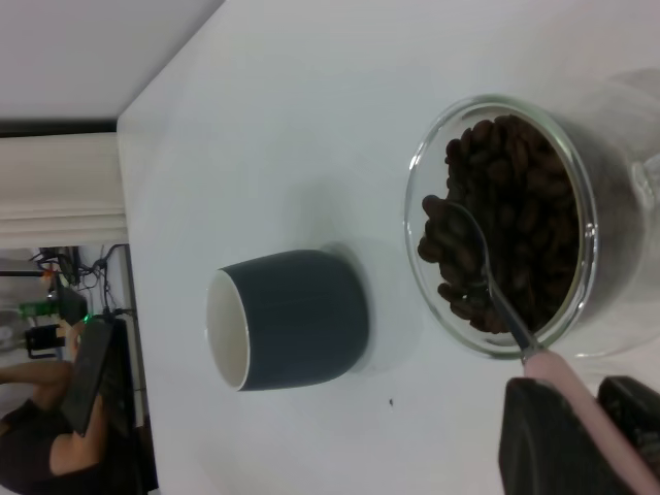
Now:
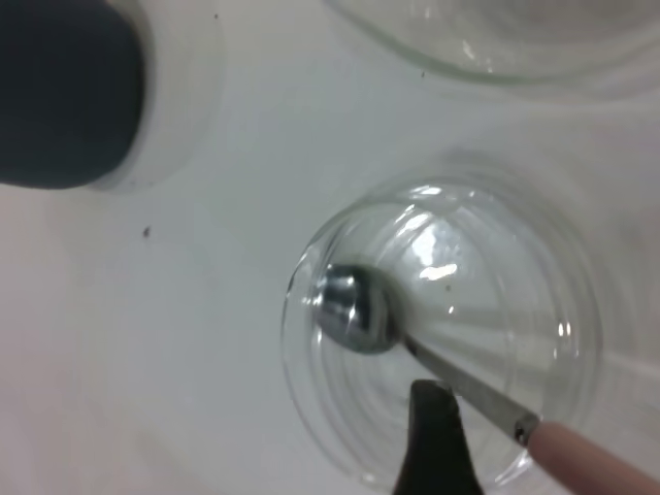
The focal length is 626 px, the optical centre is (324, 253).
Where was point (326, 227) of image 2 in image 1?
hidden
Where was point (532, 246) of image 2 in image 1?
hidden
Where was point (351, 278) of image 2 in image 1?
hidden
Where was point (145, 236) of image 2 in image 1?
[391, 404]
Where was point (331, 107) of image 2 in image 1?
hidden
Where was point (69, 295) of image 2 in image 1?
[344, 445]
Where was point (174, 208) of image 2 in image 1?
[406, 385]
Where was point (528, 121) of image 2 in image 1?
[626, 335]
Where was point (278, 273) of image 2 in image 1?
[490, 432]
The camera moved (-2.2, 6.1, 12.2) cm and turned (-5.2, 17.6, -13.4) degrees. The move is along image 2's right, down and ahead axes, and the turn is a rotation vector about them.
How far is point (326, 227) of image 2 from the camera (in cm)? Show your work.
Same point in image 1: hidden, so can't triangulate
Depth by eye ~ 21.0 cm
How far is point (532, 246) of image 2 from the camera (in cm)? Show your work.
Same point in image 1: hidden, so can't triangulate
Depth by eye ~ 16.2 cm
